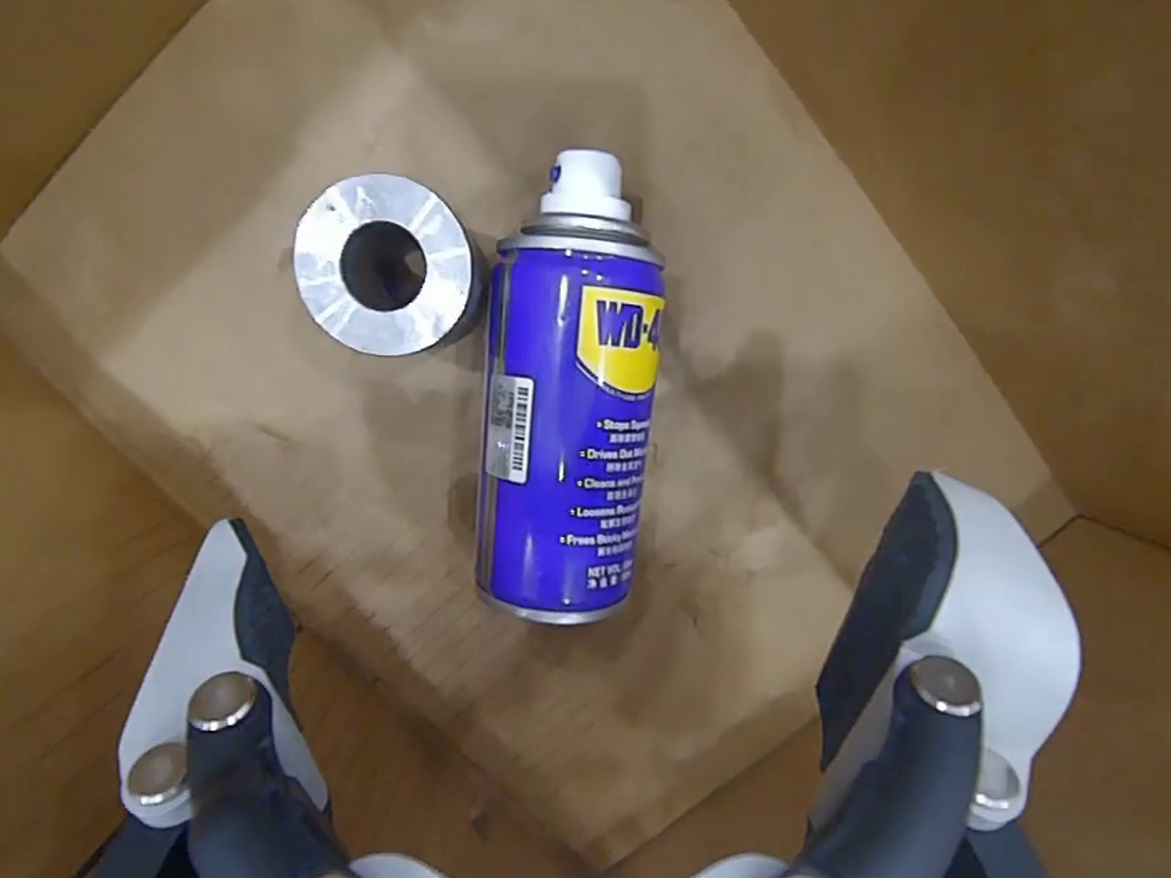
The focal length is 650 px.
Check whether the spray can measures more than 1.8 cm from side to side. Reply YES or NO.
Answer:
YES.
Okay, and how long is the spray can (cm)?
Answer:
11.2
